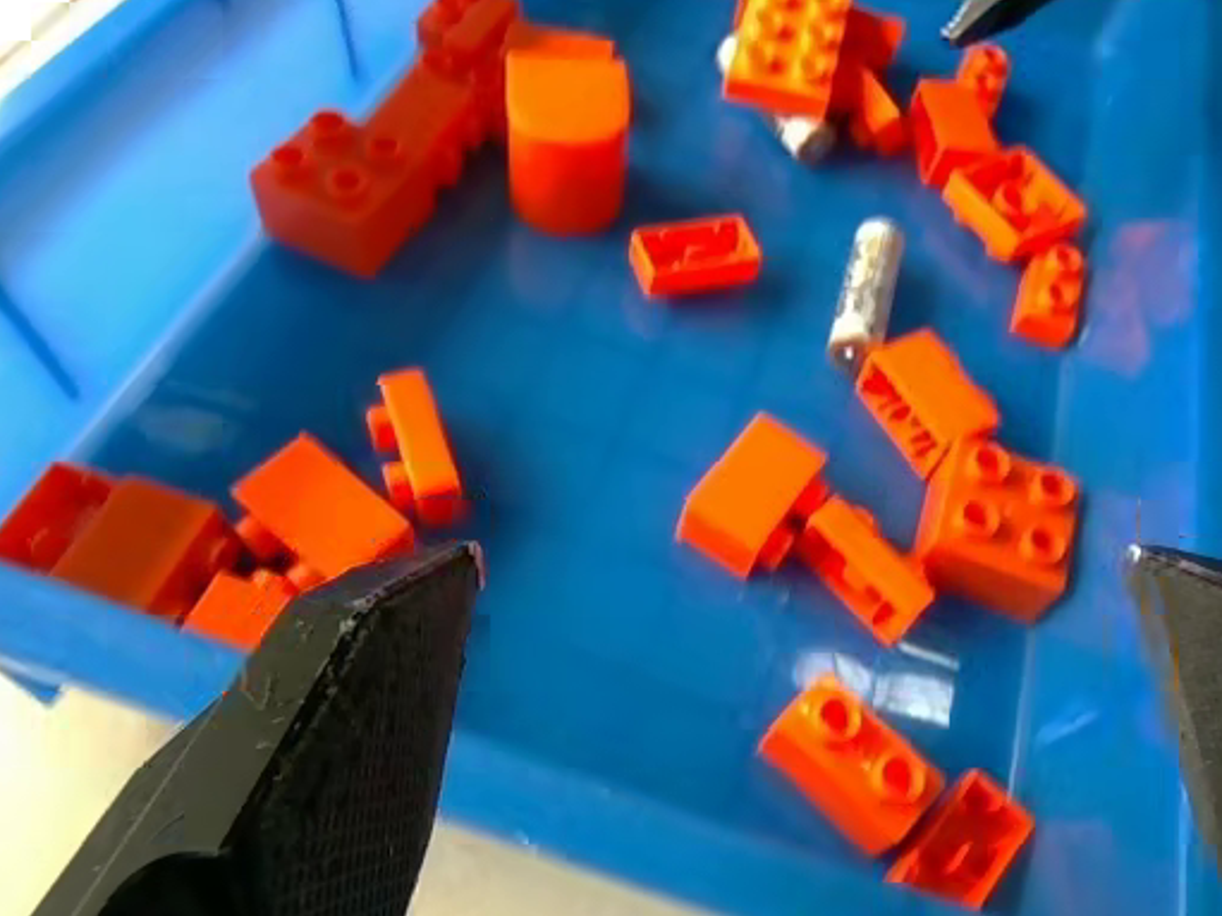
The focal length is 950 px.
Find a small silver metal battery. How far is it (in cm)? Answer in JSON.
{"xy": [859, 321], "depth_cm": 22.3}
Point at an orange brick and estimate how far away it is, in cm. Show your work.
Pixel: (840, 752)
Edge pixels: (787, 707), (913, 823)
Apparent span = sqrt((913 - 787)^2 + (823 - 707)^2) = 171 px
Real span ≈ 2.9 cm
Distance from the camera = focal length * real span / apparent span = 950 * 2.9 / 171 = 16.1 cm
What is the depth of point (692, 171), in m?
0.26
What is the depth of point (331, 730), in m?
0.07
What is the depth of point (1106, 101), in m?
0.30
